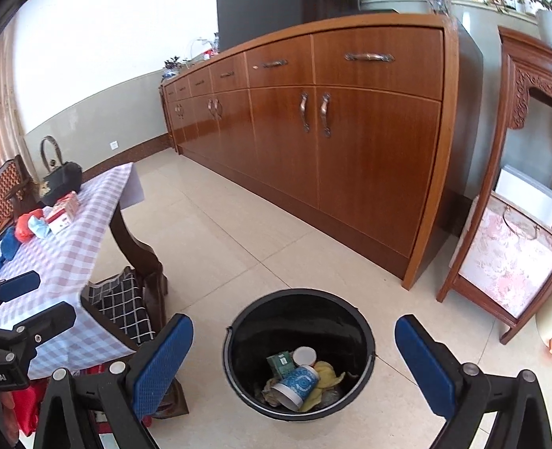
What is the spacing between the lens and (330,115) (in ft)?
2.126

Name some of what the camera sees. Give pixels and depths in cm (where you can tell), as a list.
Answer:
- checked tablecloth [62, 250]
- black bin [247, 321]: 40.4 cm
- checked cushion [121, 301]: 59.5 cm
- blue patterned cup [297, 386]: 37.5 cm
- green carton [281, 363]: 45.0 cm

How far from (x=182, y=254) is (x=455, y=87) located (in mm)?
1046

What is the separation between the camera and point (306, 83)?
65.9 cm

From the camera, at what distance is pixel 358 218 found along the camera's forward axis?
2.447 feet

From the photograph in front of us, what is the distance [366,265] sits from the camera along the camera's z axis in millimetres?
779

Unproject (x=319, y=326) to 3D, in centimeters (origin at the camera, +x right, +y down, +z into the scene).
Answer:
(8.7, 20.7, 45.9)

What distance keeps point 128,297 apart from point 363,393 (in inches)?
27.43

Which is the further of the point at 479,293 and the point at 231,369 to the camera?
the point at 479,293

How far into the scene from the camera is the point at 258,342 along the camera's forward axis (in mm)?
444

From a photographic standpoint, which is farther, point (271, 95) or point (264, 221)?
point (264, 221)

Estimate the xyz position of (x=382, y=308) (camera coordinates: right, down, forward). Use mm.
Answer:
(310, 243, 629)

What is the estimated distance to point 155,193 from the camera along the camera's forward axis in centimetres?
152.1

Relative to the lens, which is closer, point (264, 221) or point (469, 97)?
point (469, 97)

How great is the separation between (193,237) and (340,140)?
732 mm

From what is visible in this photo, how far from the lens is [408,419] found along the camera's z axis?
0.353m

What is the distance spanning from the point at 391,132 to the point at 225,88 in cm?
86.3

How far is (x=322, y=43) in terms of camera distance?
0.533 meters
